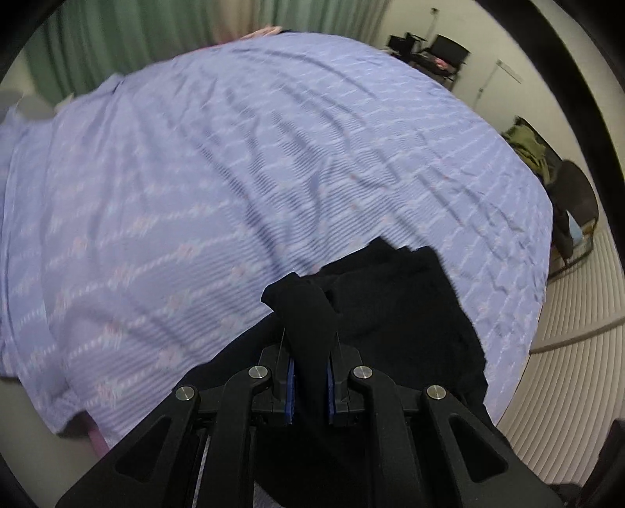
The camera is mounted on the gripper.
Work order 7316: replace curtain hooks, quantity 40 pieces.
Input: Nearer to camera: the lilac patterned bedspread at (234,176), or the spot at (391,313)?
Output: the spot at (391,313)
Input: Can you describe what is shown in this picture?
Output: A gripper is pinching a piece of black fabric over a bed with a patterned cover, with curtains and chairs in the room beyond.
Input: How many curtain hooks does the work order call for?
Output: 40 pieces
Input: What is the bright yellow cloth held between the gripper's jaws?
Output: The cloth between the jaws is black, not yellow, and exactly what item it is isn't clear.
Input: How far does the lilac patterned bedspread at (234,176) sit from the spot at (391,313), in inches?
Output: 12.6 in
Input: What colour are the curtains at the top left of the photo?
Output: The curtains are green.
